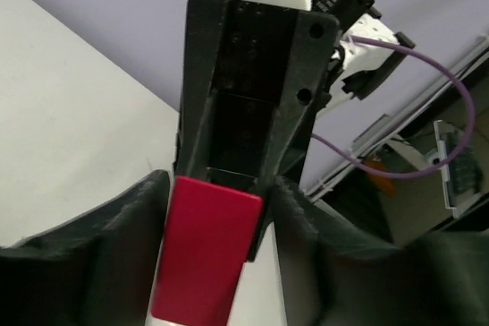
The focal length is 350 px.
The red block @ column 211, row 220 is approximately 2.8 cm in width.
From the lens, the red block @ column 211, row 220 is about 11.9 cm away.
